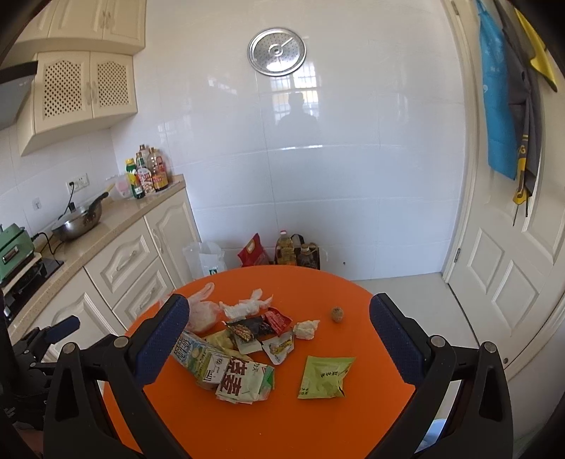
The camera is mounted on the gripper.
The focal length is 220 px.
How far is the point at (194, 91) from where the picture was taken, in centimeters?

93.7 centimeters.

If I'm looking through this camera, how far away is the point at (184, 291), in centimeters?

47.8 centimeters.

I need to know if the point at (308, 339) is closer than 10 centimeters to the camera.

No.

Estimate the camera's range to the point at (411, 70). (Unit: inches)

28.4 inches.

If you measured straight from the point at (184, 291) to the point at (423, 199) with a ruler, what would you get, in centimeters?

126.7 centimeters.

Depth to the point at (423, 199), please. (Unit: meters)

1.051 meters.

